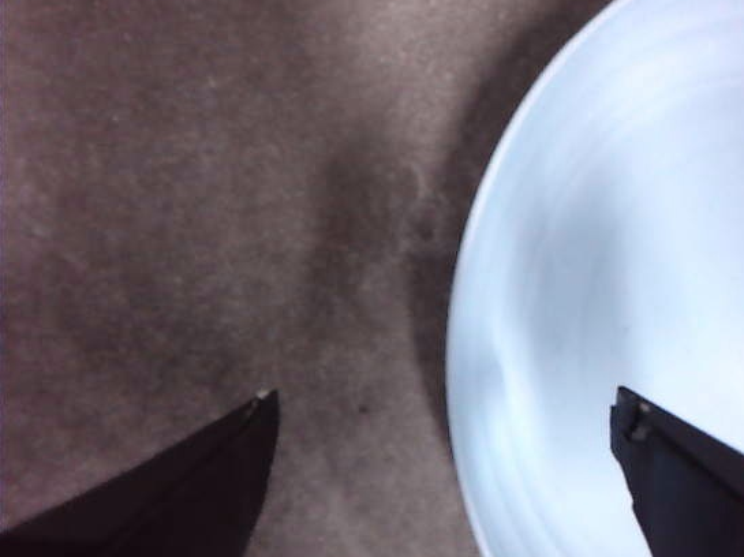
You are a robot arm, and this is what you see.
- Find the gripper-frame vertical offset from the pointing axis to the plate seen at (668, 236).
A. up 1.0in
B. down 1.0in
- A.
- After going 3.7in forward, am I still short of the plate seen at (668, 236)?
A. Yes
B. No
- B.
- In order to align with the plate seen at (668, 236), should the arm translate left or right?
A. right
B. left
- A.
